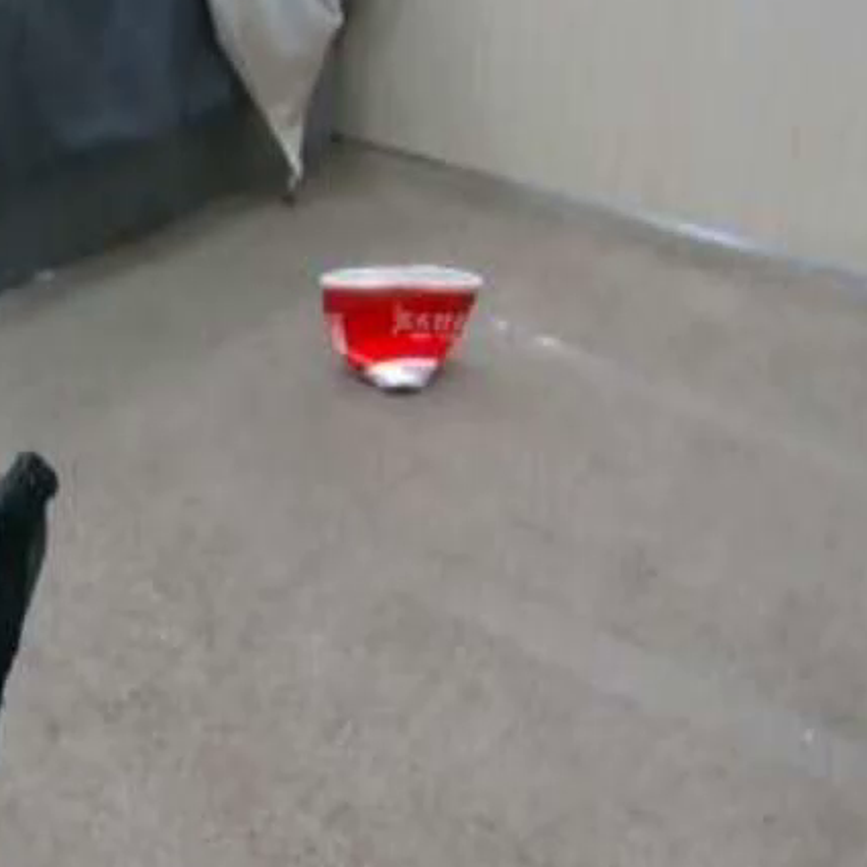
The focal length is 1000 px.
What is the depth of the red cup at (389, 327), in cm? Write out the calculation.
Physical span ≈ 12.7 cm
Edges: (330, 327), (463, 327)
Apparent span = 463 − 330 = 133 px
Distance = focal length × physical span / apparent span = 1000 × 12.7 / 133 = 95.5 cm
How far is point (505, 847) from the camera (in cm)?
55.3
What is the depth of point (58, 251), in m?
1.118
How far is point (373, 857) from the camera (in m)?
0.544
